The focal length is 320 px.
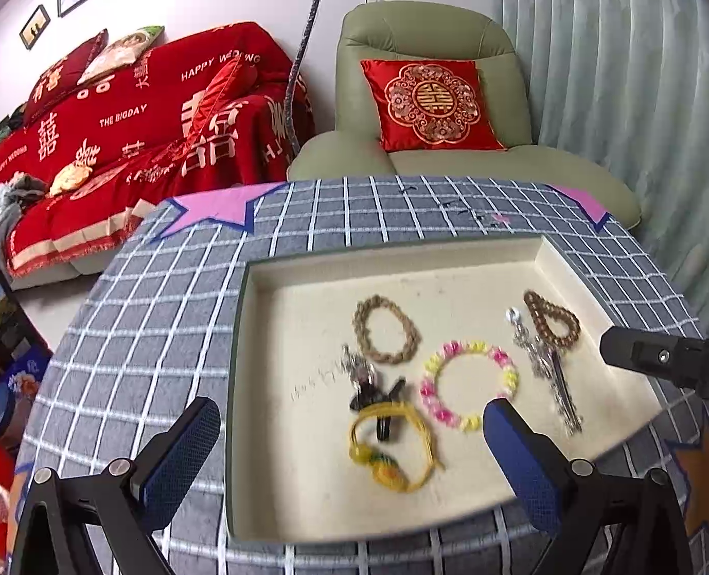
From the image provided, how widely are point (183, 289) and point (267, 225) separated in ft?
0.413

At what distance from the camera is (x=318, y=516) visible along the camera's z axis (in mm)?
139

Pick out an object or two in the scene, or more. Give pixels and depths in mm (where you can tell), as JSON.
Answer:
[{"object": "black clip", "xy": [376, 396], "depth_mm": 177}, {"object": "grey tablecloth", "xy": [141, 318], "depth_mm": 255}, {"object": "braided tan bracelet", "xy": [386, 331]}, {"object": "shallow cream tray", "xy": [245, 369], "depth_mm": 194}]

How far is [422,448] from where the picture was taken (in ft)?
0.546

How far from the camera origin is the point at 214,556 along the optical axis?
11.6cm

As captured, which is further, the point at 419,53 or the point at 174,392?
the point at 419,53

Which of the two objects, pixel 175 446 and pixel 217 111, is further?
pixel 217 111

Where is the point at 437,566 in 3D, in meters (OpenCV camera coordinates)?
(0.044, 0.144, 0.114)

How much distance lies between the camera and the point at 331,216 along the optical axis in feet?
1.209

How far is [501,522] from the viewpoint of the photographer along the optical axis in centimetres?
12.8

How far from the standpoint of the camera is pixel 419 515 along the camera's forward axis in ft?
0.451

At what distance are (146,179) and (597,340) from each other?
111.4cm

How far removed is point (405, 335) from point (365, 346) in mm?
32

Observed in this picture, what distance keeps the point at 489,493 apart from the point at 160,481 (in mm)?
167

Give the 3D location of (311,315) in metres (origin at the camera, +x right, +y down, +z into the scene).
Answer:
(-0.034, 0.022, 0.249)

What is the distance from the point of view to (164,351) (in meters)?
0.226

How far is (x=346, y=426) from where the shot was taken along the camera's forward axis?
0.179m

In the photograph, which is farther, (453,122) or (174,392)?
(453,122)
